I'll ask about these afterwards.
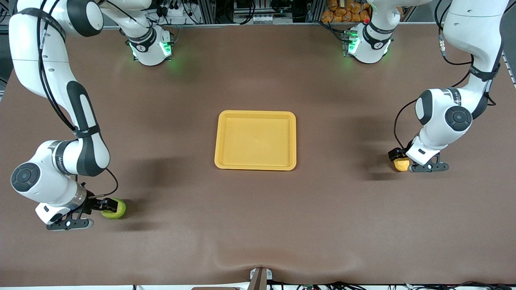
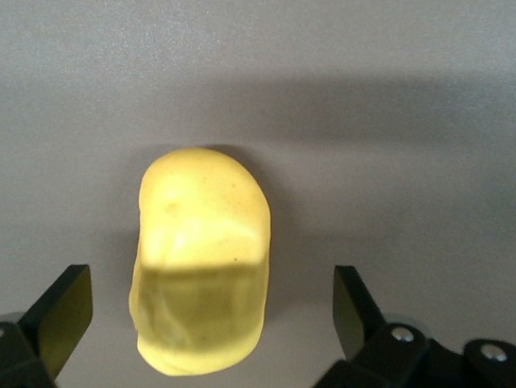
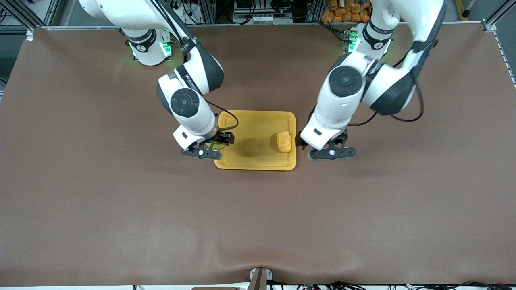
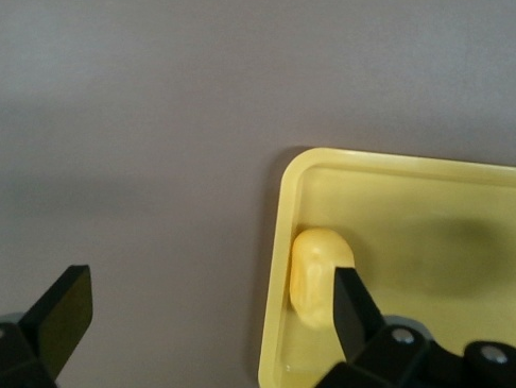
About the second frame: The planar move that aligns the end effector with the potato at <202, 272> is 0.1 inches left and 0.6 inches up.
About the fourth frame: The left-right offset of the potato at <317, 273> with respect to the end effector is 3.2 inches right.
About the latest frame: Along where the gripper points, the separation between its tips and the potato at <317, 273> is 7.7 inches.
